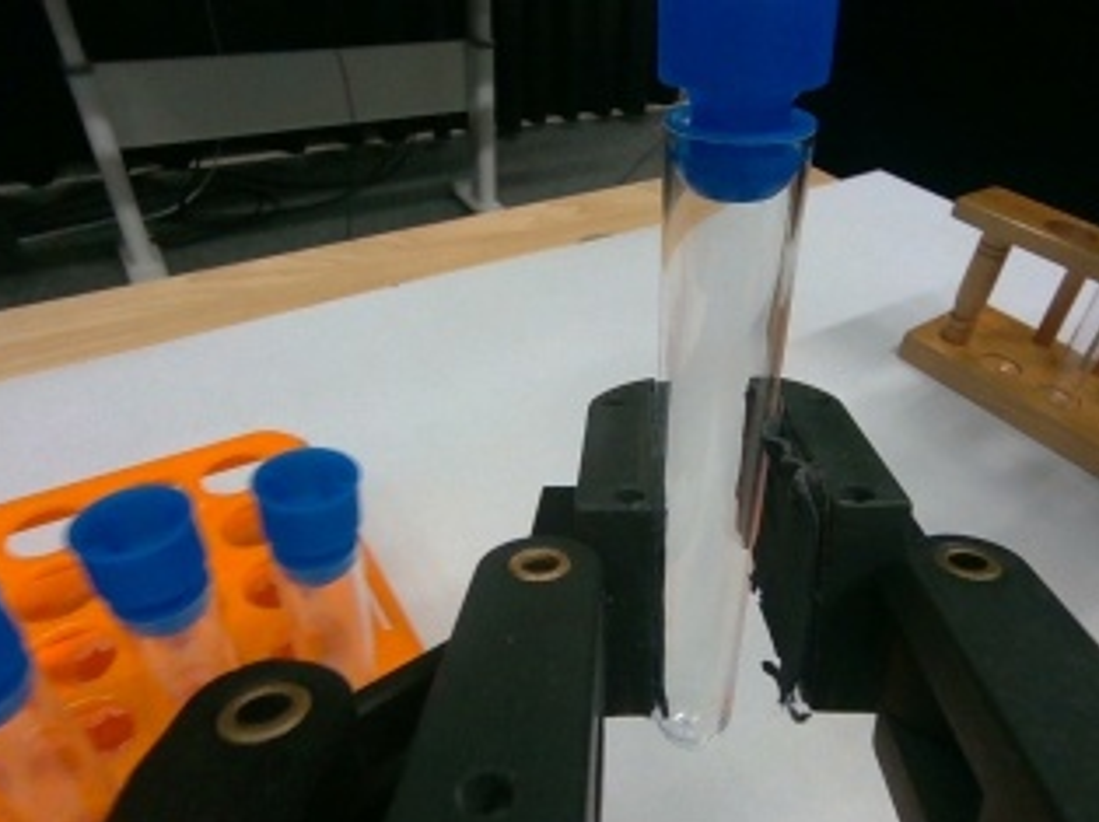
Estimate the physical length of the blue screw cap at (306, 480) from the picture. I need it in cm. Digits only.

2.2

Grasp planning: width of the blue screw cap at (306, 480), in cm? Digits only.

1.4

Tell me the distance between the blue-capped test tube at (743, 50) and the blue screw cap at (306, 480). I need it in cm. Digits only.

9.6

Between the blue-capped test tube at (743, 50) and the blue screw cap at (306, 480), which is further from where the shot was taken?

blue screw cap

